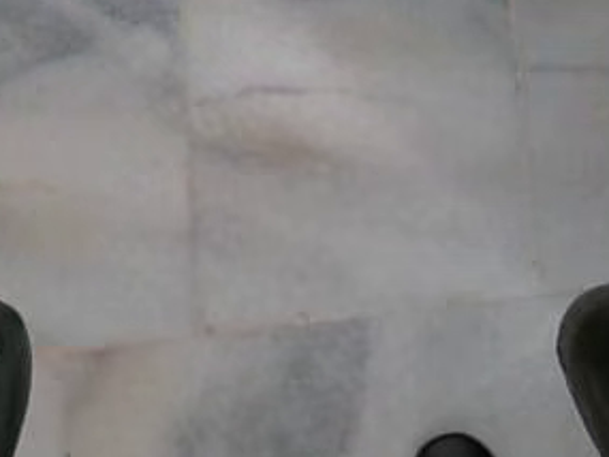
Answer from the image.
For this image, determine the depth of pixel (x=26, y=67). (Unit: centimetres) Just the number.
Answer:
75.6
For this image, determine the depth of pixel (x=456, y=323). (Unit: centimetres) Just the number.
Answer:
68.2
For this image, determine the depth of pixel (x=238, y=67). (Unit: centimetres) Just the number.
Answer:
74.5
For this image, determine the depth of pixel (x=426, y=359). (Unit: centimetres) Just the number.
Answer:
67.6
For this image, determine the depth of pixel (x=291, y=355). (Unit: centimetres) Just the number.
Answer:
68.2
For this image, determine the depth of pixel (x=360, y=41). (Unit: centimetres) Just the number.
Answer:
74.5
